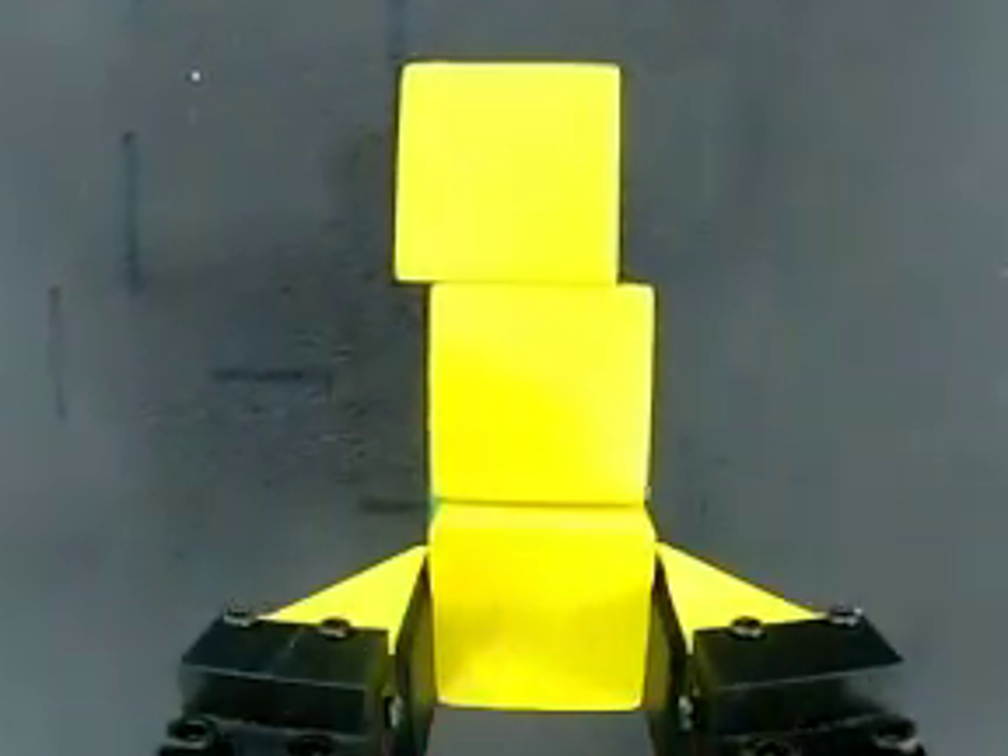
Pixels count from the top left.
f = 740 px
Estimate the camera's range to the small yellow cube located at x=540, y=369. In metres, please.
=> 0.094 metres.
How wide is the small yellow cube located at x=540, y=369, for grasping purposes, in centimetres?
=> 2.8 centimetres.
